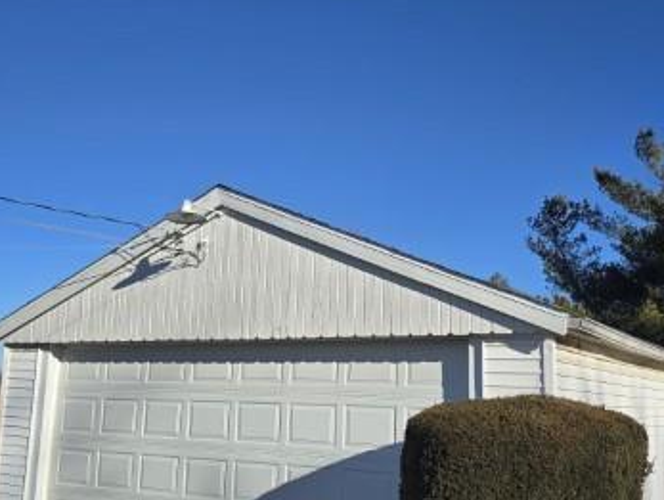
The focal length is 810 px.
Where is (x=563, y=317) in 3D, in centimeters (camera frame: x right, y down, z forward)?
(188, 55, 655)

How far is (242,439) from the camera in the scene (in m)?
8.21

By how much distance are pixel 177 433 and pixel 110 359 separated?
1486mm

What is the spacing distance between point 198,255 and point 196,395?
5.03 feet

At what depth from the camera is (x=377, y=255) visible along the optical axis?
754 centimetres

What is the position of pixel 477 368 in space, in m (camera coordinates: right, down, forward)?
(1.25, 1.03, 6.93)

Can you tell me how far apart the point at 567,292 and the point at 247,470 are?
22901mm

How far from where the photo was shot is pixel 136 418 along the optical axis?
9151 millimetres

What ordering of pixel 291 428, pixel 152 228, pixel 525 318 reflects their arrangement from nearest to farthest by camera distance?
pixel 525 318 < pixel 291 428 < pixel 152 228

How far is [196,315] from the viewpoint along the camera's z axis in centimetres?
876

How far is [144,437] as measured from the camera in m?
9.01

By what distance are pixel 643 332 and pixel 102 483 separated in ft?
63.0

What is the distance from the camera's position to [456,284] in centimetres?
704

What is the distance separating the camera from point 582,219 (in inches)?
1155

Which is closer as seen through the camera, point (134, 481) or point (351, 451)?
point (351, 451)

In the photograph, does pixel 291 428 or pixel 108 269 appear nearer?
pixel 291 428

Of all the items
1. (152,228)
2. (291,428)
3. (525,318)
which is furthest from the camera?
(152,228)

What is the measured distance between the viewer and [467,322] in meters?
7.00

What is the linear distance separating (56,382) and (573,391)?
627cm

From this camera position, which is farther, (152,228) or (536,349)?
(152,228)

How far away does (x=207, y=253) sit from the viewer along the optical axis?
29.2 feet

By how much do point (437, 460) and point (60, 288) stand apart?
628 centimetres

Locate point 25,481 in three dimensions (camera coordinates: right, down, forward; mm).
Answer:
(-3688, 2793, 9617)
